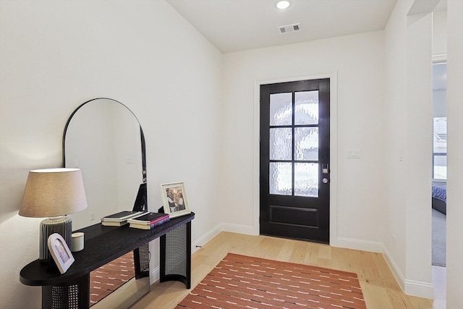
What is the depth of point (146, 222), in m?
1.898
